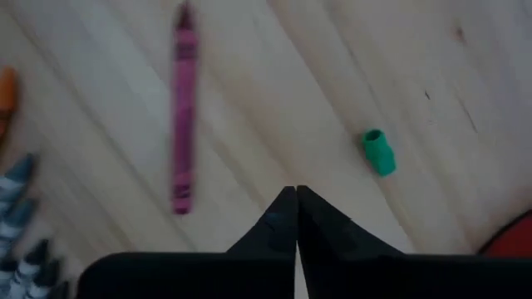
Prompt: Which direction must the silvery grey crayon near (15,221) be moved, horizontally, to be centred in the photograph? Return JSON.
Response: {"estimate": "right"}

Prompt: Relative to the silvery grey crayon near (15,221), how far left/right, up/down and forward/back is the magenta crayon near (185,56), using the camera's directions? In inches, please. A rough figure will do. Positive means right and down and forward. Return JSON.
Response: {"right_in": 3, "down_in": -3, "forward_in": 0}

